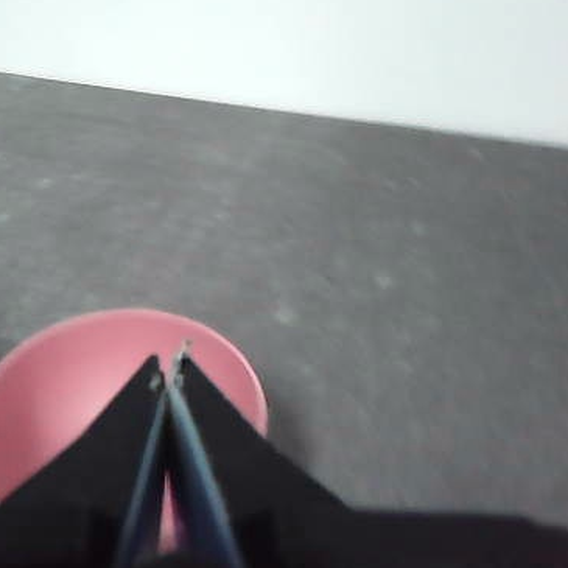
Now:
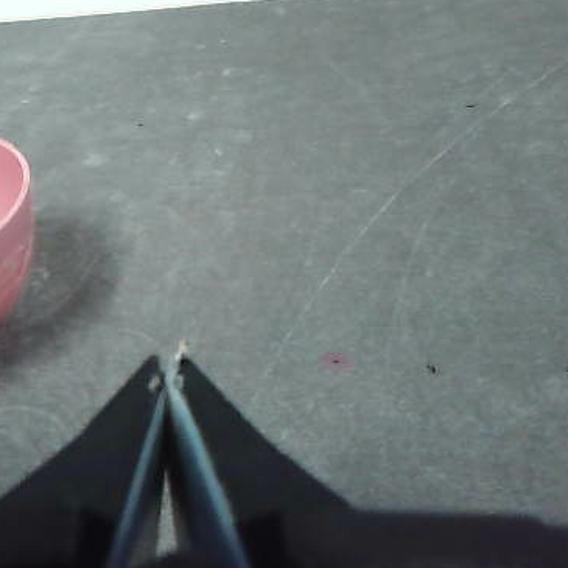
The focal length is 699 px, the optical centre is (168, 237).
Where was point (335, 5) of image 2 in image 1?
[533, 159]
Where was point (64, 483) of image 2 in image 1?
on the gripper
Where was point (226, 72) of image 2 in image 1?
[417, 228]
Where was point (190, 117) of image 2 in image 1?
[379, 283]
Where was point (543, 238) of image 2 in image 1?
out of view
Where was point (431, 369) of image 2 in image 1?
out of view
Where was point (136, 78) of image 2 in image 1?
[326, 213]
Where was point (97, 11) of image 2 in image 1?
[288, 107]
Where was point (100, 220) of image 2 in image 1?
[291, 398]
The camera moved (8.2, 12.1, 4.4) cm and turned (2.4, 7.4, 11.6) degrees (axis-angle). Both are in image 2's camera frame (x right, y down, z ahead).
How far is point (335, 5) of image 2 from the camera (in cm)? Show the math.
Same point in image 1: (533, 159)
Lens distortion: small
With the camera's turn undone = (533, 159) rotated by (-2.4, -7.4, -11.6) degrees = (405, 133)
Disparity in y = 133 - 5 = 128 px
Pixels from centre = 133 - 237 = -104 px
Depth = (focal length * move down - pixels from centre * move ahead) / disparity = (699 * 12.1 - (-104) * 4.4) / 128 = (8457.9 - (-457.6)) / 128 = 8915.5 / 128 = 69.7 cm
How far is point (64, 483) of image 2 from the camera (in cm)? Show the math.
Same point in image 1: it moves with the camera, so can't triangulate
Estimated depth: about 8.4 cm
